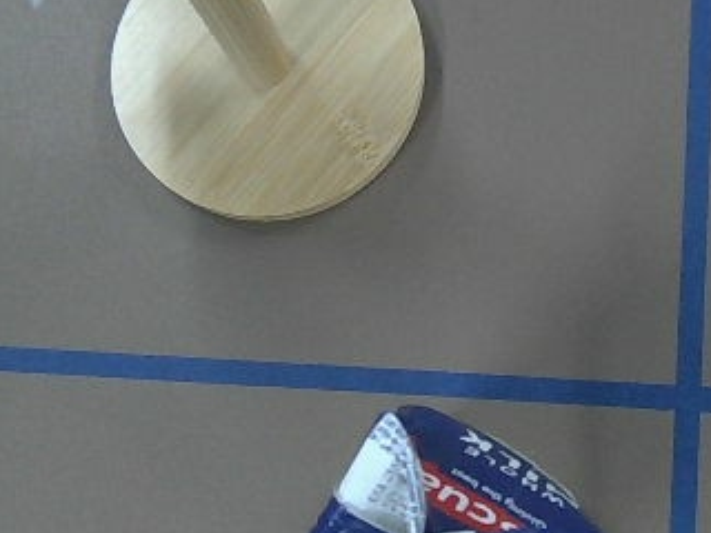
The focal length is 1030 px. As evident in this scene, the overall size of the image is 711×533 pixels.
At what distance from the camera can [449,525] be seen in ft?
0.723

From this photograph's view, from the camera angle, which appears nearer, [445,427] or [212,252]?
[445,427]

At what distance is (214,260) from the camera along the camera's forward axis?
1.397 ft

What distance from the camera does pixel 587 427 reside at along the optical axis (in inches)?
15.33

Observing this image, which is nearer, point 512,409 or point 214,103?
point 512,409

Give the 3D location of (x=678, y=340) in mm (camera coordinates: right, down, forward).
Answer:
(125, 29, 390)

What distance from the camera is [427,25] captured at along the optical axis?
430mm

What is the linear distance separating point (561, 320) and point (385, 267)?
73 millimetres

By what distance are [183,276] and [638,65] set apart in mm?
202

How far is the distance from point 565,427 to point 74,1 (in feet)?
0.883

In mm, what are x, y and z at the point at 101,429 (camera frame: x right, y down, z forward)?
(-100, 65, 420)

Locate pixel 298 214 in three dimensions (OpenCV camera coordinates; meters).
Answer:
(-0.022, -0.020, 0.416)

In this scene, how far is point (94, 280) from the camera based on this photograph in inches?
17.01

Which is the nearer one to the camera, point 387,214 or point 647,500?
point 647,500

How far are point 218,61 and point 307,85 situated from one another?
0.037 m

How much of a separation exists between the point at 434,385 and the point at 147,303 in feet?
0.393

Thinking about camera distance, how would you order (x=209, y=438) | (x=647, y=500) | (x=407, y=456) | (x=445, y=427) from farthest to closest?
1. (x=209, y=438)
2. (x=647, y=500)
3. (x=445, y=427)
4. (x=407, y=456)

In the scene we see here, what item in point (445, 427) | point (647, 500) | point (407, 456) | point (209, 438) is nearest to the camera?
point (407, 456)

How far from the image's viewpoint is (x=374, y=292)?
1.355ft

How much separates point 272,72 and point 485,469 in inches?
8.28

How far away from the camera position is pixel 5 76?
455 mm

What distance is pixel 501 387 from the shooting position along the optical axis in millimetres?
398

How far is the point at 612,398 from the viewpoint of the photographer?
390mm
